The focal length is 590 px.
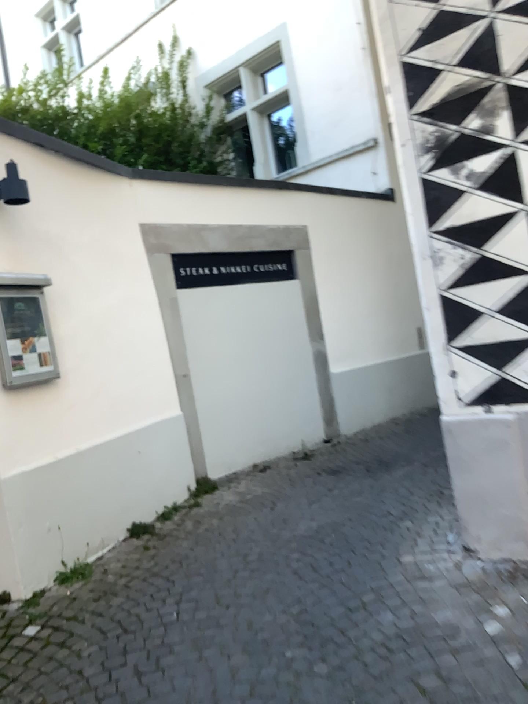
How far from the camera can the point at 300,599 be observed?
2574mm

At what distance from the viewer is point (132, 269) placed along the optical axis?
437cm

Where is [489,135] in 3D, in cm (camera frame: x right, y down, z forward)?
(95, -88, 247)

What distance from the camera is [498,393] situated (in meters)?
2.61

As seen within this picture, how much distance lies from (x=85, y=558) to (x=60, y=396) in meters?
0.92

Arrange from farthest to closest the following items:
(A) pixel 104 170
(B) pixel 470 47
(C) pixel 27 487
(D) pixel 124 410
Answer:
(A) pixel 104 170
(D) pixel 124 410
(C) pixel 27 487
(B) pixel 470 47

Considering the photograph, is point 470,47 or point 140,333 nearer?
point 470,47

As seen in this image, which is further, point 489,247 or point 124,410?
point 124,410

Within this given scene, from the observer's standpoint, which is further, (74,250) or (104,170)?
(104,170)

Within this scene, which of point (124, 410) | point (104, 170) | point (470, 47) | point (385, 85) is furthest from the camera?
point (104, 170)

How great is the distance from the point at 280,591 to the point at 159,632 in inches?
21.9

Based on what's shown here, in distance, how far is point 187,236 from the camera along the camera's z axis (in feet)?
16.0

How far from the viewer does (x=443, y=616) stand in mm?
2309

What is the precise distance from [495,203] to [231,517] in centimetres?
242

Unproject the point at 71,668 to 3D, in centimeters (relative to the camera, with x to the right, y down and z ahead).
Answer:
(-75, 127, 232)

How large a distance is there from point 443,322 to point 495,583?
114 centimetres

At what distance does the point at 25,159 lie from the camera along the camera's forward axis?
3.44 m

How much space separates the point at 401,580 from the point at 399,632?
0.40 metres

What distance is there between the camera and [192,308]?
4.84m

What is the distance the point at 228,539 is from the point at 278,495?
78 cm

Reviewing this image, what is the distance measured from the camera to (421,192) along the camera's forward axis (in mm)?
2688

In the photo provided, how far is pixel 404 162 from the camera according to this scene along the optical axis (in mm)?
2725

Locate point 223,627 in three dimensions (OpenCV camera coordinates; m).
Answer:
(-0.17, 1.17, 2.45)
